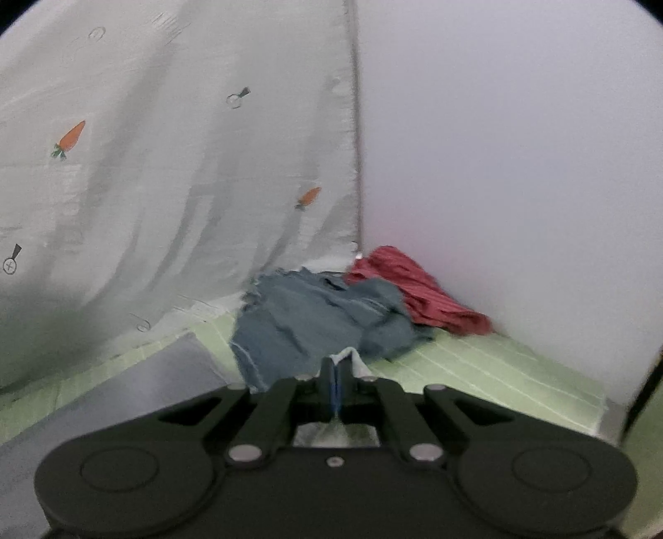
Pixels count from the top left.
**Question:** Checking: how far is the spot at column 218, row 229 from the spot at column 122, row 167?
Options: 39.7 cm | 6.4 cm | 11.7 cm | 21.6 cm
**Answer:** 21.6 cm

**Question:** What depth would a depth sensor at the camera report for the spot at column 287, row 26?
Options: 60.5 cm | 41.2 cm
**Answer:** 41.2 cm

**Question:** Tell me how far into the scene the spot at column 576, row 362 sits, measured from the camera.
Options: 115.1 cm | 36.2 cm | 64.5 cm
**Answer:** 36.2 cm

